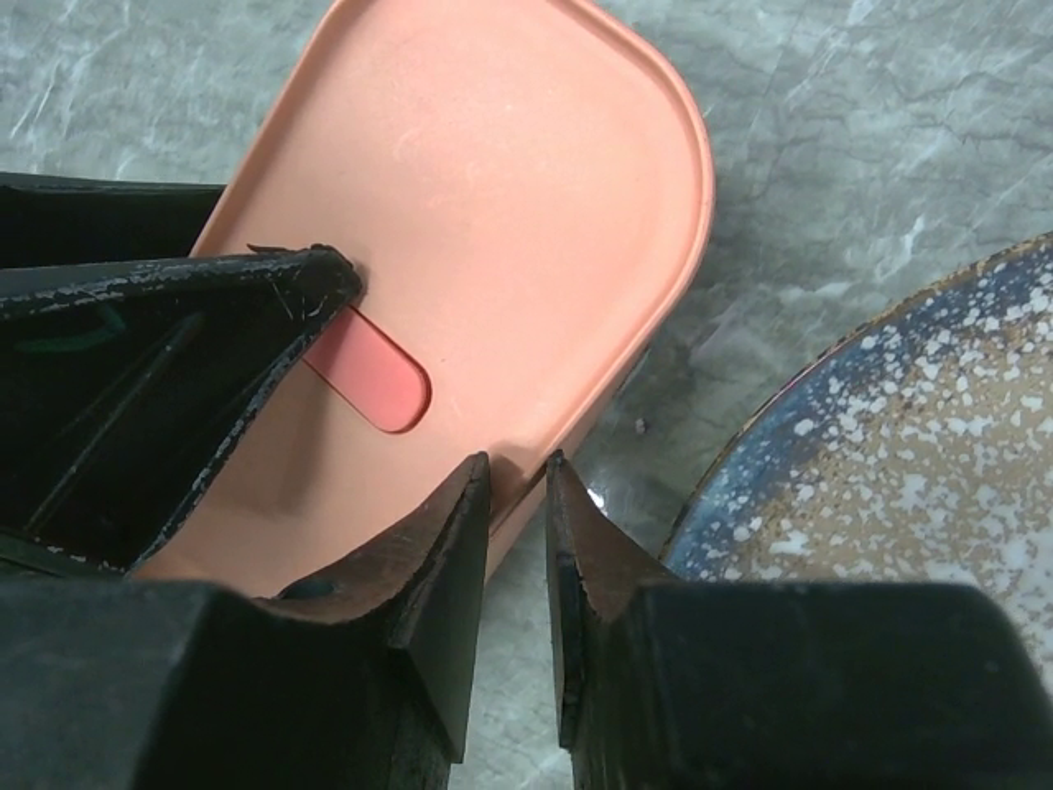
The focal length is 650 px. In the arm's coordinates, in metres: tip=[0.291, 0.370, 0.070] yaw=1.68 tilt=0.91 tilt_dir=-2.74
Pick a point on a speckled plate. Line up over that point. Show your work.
Speckled plate: at (897, 461)
Spot straight below the gripper: (516, 471)
Gap right in the image ≈ 0.086 m
Gap up in the image ≈ 0.001 m
Image right, in the arm's axes = (cos(yaw), sin(yaw)) = (cos(1.68), sin(1.68)) = (-0.109, 0.994)
Image up, in the arm's axes = (-sin(yaw), cos(yaw)) = (-0.994, -0.109)
Move = gap right × image right + gap up × image up = 0.086 × (-0.109, 0.994) + 0.001 × (-0.994, -0.109) = (-0.010, 0.085) m
Goal = tip + move = (0.291, 0.370) + (-0.010, 0.085) = (0.281, 0.455) m
Length of the move = √((-0.010)² + 0.085²) = 0.086 m
Lined up before the move (within 0.02 m)? 0.086 ≥ 0.02, so no
